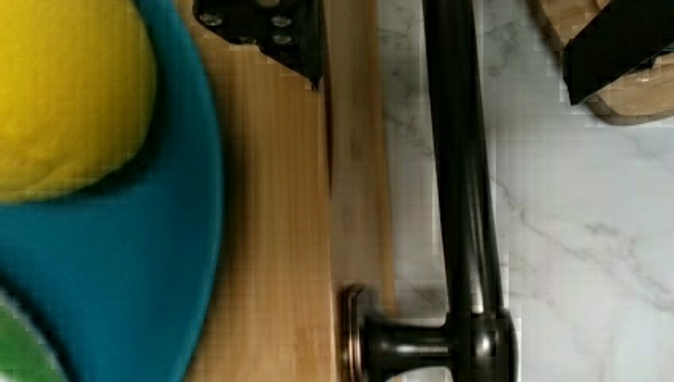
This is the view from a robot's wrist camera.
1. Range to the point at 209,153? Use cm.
16.2 centimetres
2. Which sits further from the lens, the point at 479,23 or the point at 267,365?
the point at 479,23
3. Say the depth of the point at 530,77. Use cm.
28.7 centimetres
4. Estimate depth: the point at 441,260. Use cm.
29.0 centimetres
